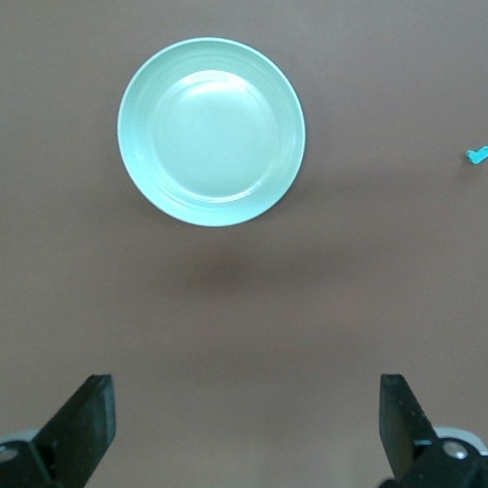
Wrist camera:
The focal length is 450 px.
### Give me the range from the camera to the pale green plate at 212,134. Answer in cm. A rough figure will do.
Seen from the camera, the pale green plate at 212,134 lies at a depth of 49 cm.

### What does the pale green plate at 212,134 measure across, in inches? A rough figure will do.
In reality, the pale green plate at 212,134 is 8 in wide.

